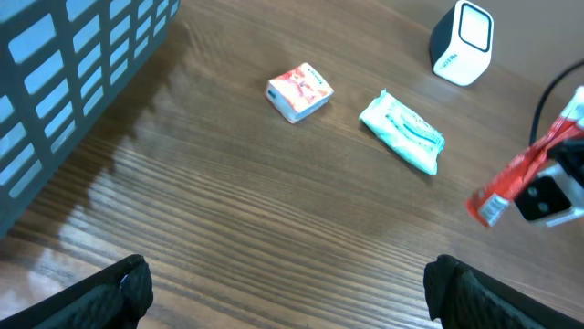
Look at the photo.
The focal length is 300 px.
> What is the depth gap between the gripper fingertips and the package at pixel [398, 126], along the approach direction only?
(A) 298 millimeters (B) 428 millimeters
(A) 298 millimeters
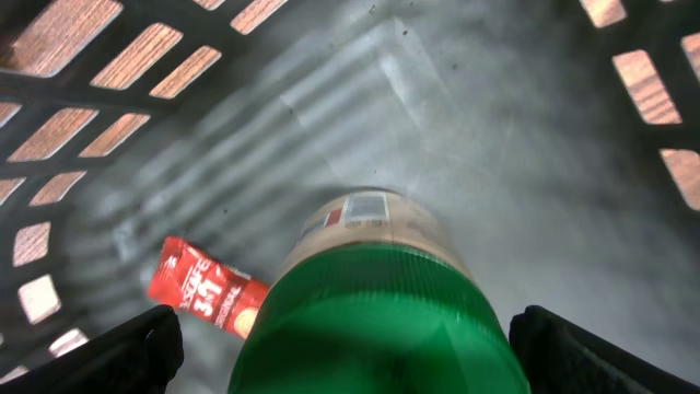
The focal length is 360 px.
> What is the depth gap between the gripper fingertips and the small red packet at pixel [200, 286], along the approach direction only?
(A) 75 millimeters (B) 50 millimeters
(B) 50 millimeters
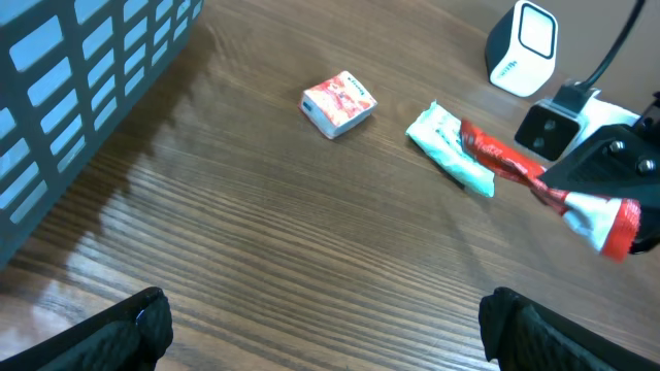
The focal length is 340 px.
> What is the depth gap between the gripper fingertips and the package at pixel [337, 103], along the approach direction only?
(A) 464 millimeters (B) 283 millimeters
(B) 283 millimeters
